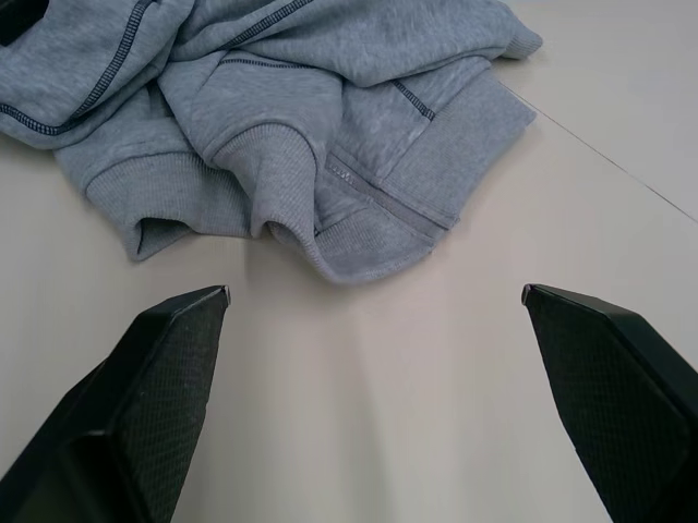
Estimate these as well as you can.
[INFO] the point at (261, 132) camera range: 186 mm.
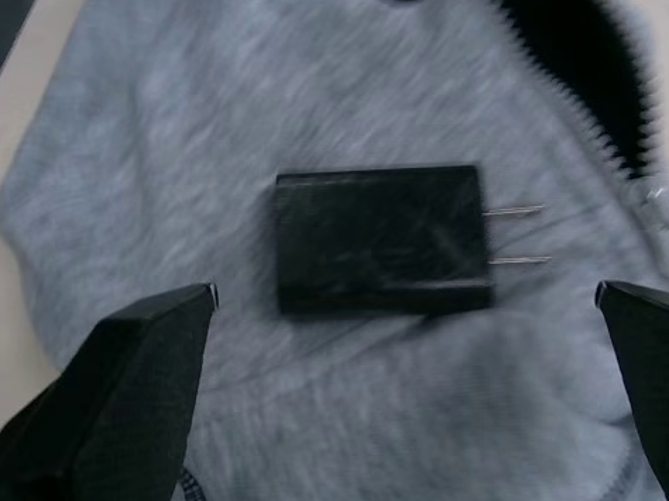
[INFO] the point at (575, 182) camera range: 140 mm.
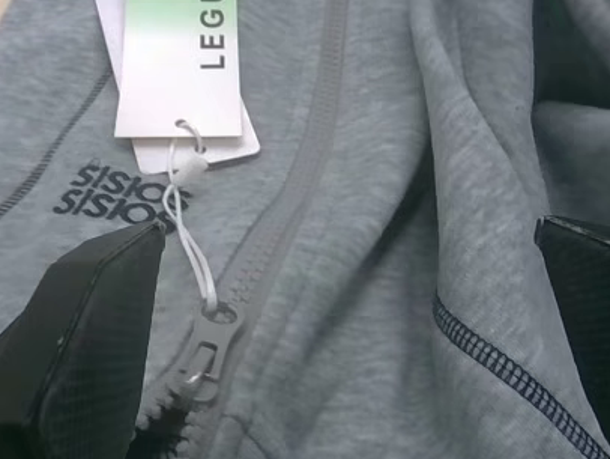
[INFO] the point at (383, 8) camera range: 192 mm.
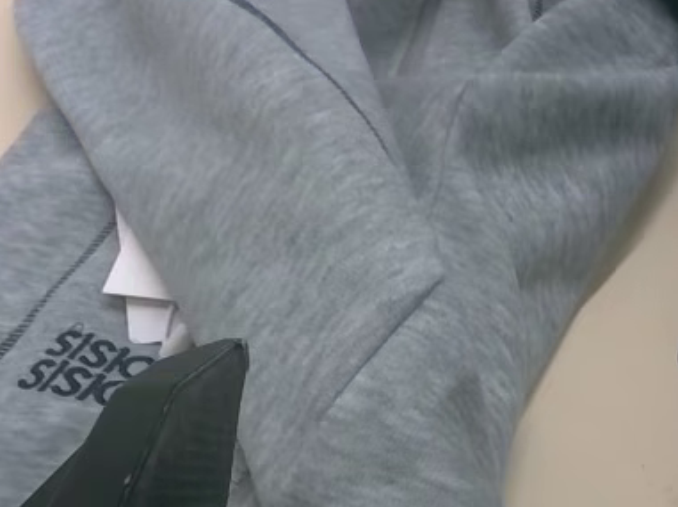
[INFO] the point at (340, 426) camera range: 127 mm.
